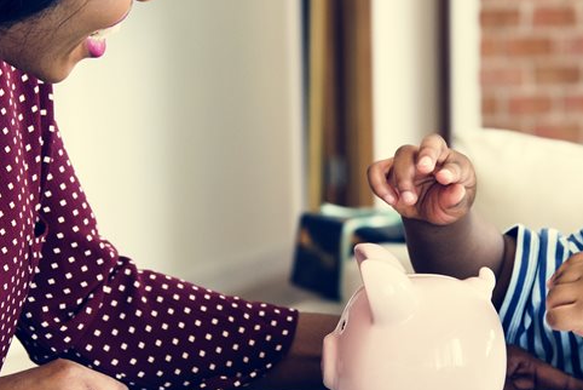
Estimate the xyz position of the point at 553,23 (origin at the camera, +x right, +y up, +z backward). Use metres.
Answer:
(0.94, 0.61, -4.85)

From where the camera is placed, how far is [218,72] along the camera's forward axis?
4836 mm

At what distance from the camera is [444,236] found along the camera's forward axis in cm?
134

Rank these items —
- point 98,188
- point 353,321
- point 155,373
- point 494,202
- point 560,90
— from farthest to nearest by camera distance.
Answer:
point 560,90, point 98,188, point 494,202, point 155,373, point 353,321

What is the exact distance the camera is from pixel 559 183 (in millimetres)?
2066

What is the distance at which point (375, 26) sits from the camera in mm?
5259

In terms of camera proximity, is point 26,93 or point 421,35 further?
point 421,35

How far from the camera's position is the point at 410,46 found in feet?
17.4

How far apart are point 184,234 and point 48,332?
333 cm

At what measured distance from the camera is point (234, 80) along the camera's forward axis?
5.00 metres

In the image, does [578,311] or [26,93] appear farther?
[26,93]

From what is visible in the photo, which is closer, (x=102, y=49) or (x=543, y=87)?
(x=102, y=49)

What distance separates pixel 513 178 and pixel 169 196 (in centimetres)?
248

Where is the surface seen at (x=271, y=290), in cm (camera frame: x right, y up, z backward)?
(-7, -35, -491)

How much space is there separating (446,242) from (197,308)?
10.5 inches

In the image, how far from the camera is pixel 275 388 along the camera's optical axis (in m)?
1.23

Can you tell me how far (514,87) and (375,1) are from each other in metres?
0.70

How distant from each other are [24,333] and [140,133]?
2.99 meters

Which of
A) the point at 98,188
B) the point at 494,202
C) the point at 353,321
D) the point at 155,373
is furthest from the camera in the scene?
the point at 98,188

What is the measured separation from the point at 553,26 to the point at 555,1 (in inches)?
3.4

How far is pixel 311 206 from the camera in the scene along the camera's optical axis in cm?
587

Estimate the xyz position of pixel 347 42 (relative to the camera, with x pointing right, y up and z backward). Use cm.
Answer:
(23, 63, -561)

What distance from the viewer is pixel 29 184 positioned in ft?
4.11
